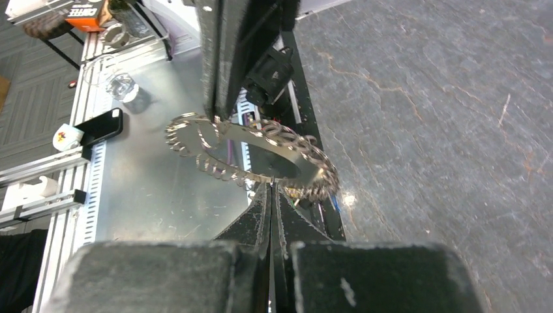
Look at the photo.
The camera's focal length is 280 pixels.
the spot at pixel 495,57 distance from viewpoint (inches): 20
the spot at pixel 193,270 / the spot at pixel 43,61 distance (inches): 123
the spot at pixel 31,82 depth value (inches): 89
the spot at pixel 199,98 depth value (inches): 26
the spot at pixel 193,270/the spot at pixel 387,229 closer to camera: spot at pixel 193,270
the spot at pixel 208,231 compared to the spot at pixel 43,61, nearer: spot at pixel 208,231
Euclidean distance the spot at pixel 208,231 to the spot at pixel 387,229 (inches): 12
